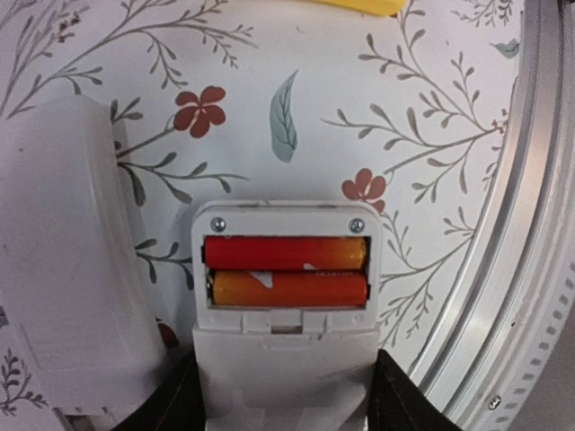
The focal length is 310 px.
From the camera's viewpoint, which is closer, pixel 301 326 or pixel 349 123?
pixel 301 326

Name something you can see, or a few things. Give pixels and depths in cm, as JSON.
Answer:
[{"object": "remote", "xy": [287, 370], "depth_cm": 7.9}]

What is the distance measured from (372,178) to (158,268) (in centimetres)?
8.0

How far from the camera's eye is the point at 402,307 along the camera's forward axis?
112 mm

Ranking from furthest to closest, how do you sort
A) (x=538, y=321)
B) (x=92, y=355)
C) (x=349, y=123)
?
(x=538, y=321), (x=349, y=123), (x=92, y=355)

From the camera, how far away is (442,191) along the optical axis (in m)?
0.112

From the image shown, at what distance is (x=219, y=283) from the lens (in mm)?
79

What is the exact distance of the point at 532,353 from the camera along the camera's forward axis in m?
0.134

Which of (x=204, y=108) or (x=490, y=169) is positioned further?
(x=490, y=169)

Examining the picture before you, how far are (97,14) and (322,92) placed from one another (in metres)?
0.090

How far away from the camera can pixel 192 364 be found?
8.2 cm

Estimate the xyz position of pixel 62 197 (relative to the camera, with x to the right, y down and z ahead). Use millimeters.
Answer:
(-63, -4, 72)

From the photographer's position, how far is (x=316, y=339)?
7.8 centimetres

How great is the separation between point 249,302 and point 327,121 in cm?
6.4

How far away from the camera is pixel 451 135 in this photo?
0.111 meters

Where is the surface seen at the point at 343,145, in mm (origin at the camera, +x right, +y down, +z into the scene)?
(20, -23, 103)

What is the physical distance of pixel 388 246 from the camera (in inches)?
4.29

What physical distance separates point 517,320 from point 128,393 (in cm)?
18.4
